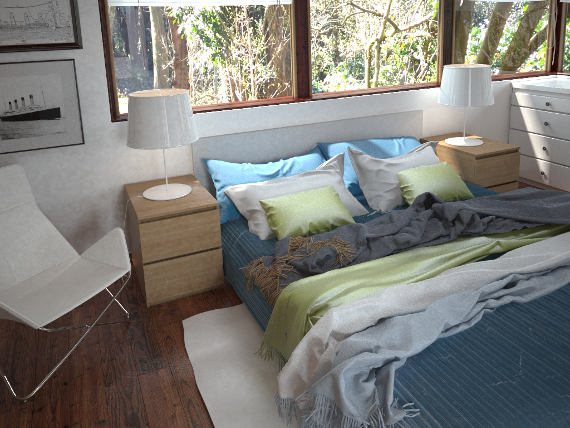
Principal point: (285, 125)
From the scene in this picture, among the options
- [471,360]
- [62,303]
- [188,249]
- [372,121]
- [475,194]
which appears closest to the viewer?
[471,360]

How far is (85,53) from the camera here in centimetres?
282

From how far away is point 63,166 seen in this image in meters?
2.88

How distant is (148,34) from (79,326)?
1748mm

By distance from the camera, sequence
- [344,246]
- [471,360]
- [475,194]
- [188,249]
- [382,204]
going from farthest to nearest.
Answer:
[475,194], [382,204], [188,249], [344,246], [471,360]

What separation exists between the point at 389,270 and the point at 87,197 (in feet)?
6.15

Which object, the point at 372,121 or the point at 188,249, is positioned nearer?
the point at 188,249

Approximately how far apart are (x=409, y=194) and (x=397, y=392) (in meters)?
1.57

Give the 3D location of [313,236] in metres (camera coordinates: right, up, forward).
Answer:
(0.15, -0.57, 2.51)

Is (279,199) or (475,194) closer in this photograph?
(279,199)

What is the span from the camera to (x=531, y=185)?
167 inches

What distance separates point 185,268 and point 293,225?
2.06 ft

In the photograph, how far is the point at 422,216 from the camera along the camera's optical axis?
2486mm

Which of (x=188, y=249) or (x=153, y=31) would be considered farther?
(x=153, y=31)

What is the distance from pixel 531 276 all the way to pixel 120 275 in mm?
1856

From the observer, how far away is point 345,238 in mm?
2431

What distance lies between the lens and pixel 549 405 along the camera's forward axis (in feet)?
4.77

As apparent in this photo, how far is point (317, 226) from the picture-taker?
104 inches

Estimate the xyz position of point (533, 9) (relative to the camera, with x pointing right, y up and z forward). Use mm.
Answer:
(2273, 1060, 4443)

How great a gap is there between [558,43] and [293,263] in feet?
12.2

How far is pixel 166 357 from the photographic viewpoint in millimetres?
2188

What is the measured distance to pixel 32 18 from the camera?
2655 mm

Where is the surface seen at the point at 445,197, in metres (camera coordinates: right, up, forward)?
(0.99, -0.44, 3.01)
